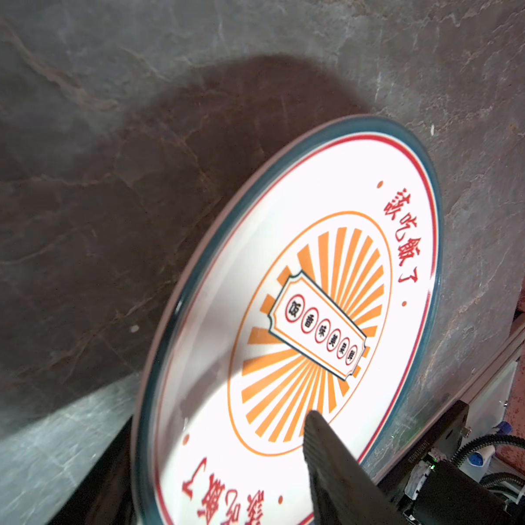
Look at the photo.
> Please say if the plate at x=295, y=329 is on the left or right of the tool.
Easy: right.
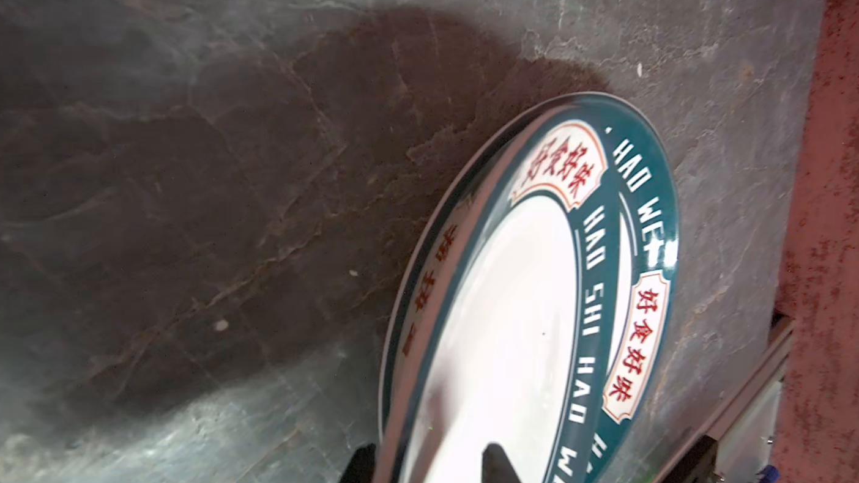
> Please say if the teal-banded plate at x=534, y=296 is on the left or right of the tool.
Easy: right.
